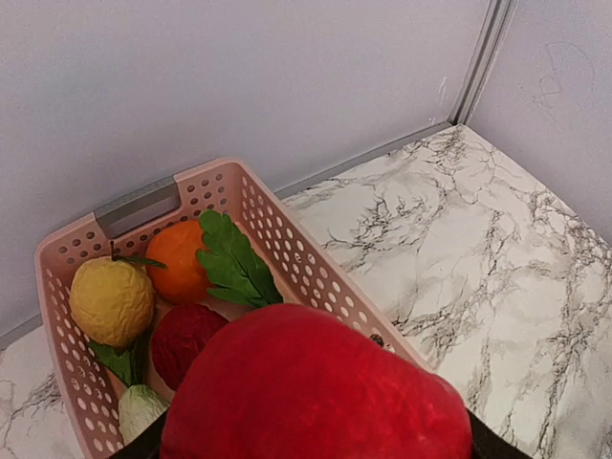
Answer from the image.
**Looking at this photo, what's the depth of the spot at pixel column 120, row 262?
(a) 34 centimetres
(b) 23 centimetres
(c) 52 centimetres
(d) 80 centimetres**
b

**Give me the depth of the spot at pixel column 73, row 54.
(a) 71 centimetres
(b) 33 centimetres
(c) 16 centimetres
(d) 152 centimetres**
c

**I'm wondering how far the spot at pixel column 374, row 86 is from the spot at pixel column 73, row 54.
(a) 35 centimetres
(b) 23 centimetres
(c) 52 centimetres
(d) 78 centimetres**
a

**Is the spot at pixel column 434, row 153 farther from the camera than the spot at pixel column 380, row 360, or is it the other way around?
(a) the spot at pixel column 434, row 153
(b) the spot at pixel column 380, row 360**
a

